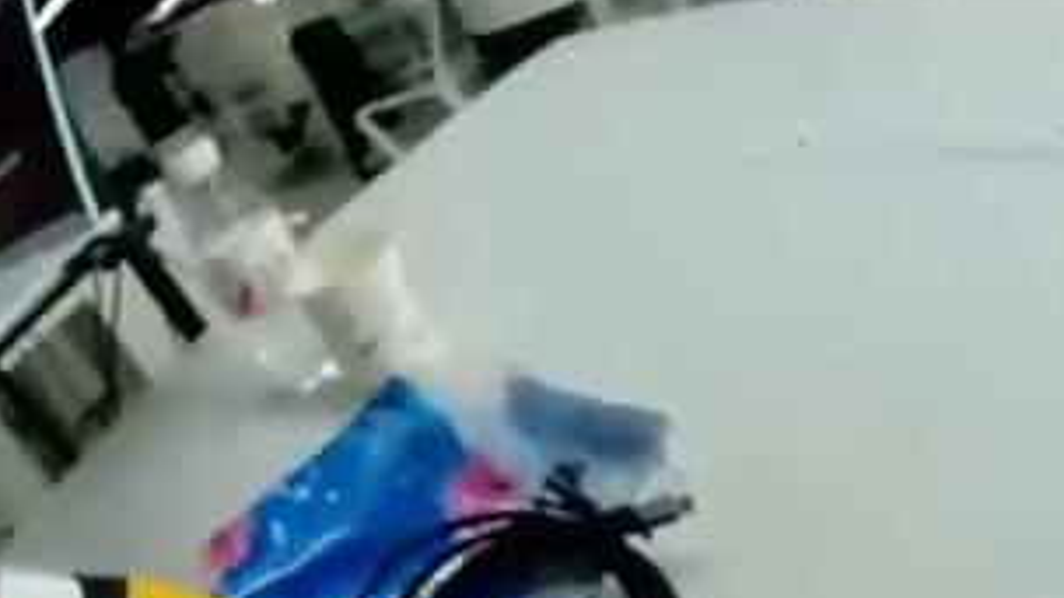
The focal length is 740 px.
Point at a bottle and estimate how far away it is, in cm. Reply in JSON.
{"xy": [236, 229], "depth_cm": 42.6}
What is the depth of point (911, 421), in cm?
25.5
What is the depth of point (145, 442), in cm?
54.8
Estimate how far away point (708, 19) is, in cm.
87.7
